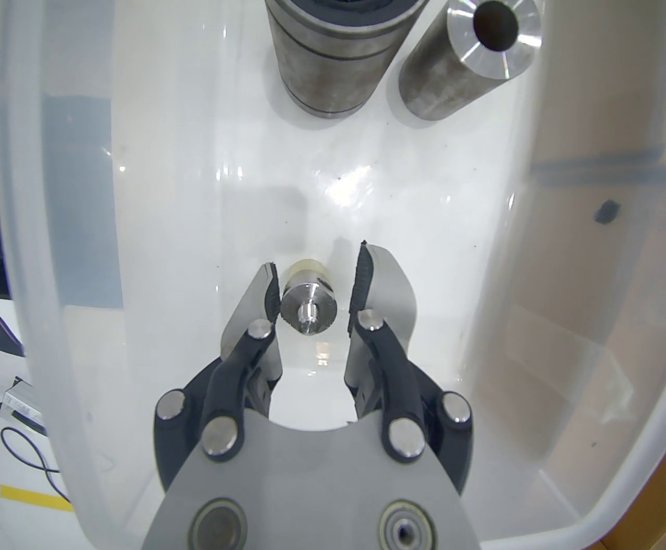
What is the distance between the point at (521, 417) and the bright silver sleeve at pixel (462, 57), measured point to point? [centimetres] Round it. 17 cm
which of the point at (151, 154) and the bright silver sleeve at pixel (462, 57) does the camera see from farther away the point at (151, 154)
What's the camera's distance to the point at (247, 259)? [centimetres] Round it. 15 cm
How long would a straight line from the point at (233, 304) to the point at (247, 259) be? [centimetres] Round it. 3 cm
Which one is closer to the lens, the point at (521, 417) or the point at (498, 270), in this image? the point at (521, 417)
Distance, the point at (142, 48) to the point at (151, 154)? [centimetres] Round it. 5 cm
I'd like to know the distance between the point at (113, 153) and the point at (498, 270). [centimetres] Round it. 23 cm
